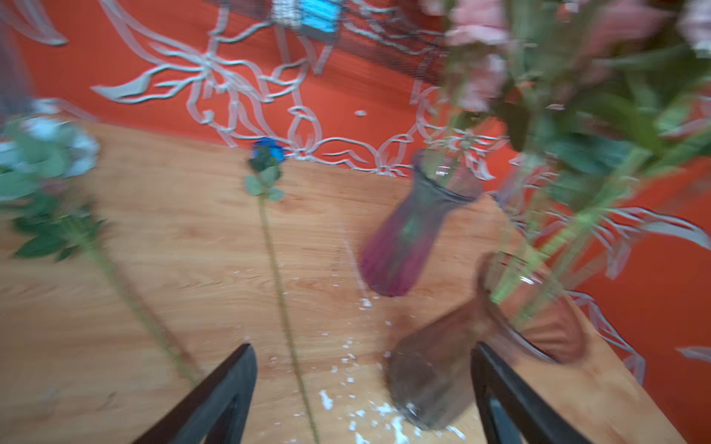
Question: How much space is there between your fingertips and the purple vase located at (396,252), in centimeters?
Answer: 29.0 cm

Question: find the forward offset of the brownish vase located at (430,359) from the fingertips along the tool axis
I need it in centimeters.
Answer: 11.3 cm

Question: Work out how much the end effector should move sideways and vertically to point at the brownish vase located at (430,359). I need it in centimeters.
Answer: right by 7.7 cm, then down by 16.7 cm

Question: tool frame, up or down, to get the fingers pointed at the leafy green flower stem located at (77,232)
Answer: down

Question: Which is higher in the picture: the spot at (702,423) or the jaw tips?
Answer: the jaw tips

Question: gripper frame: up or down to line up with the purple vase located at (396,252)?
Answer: down

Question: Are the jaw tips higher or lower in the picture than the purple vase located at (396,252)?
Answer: lower

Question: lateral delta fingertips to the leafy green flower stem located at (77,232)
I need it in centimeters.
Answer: left by 36.0 cm

